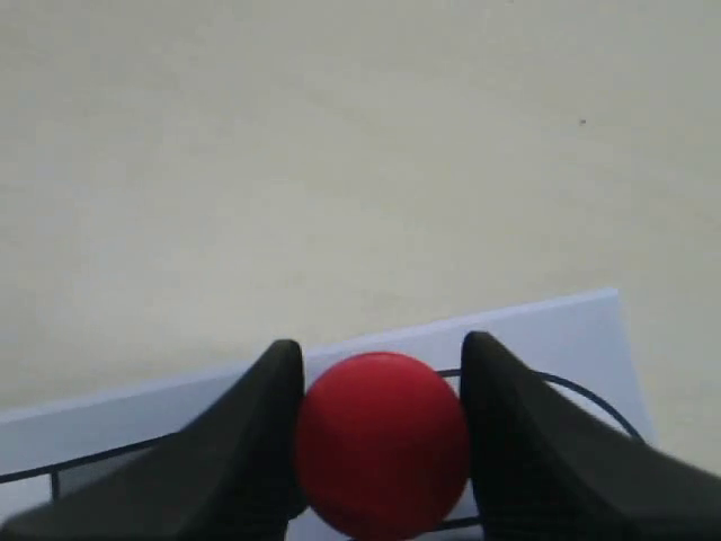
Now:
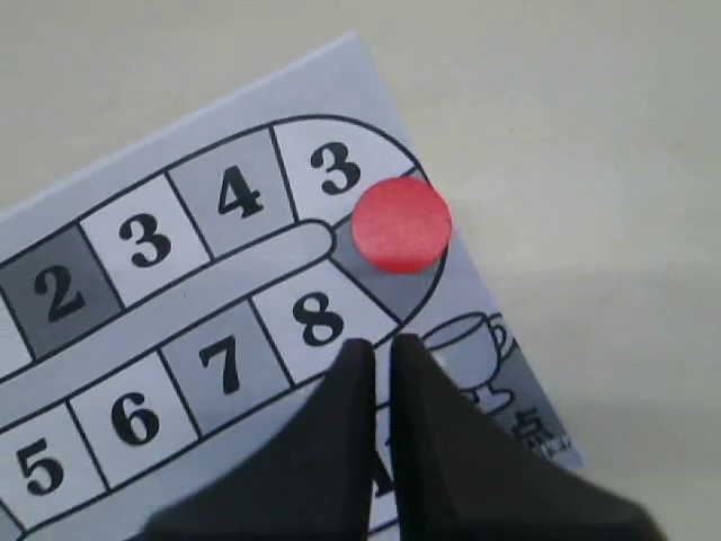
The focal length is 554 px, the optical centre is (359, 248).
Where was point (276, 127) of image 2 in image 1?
hidden
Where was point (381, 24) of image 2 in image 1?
[640, 290]
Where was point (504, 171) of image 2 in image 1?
out of view
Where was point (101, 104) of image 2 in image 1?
[280, 286]
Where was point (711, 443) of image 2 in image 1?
out of view
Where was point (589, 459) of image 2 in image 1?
out of view
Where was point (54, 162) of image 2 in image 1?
[198, 342]
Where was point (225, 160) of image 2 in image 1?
hidden
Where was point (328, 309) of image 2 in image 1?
out of view
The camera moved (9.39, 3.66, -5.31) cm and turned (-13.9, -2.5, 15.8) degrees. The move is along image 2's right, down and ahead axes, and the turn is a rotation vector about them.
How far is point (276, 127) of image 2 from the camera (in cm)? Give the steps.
Same point in image 1: hidden, so can't triangulate
Depth ~ 24.5 cm
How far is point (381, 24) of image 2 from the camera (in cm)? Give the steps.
Same point in image 1: (640, 290)
Lens distortion: small
Corrected for the turn = (640, 290) rotated by (13.9, 2.5, -15.8) degrees = (661, 69)
Disparity in x = 661 - 381 = 280 px
Pixels from centre = 661 - 359 = 302 px
Depth = (focal length * move right - pixels from centre * move ahead) / disparity = (554 * 9.39 - 302 * (-5.31)) / 280 = (5202.06 - (-1603.62)) / 280 = 6805.68 / 280 = 24.3 cm
